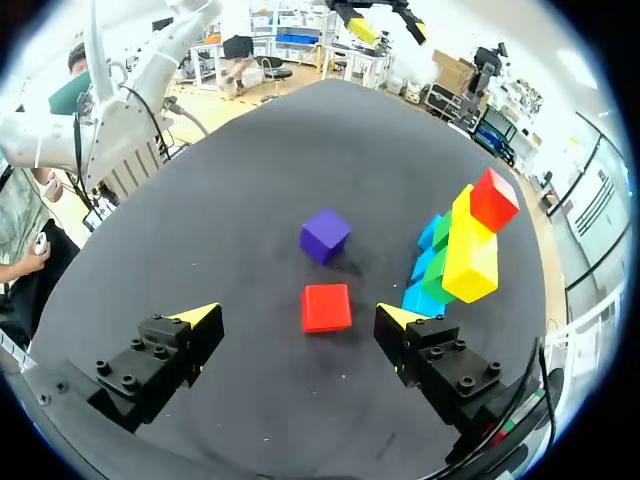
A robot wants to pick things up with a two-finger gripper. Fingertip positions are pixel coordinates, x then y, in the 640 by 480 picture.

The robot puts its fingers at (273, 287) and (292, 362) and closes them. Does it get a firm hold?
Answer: No

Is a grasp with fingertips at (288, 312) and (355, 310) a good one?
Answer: Yes

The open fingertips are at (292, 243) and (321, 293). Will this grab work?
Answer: No

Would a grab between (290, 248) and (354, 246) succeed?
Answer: Yes

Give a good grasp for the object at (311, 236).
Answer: [[302, 224], [346, 261]]

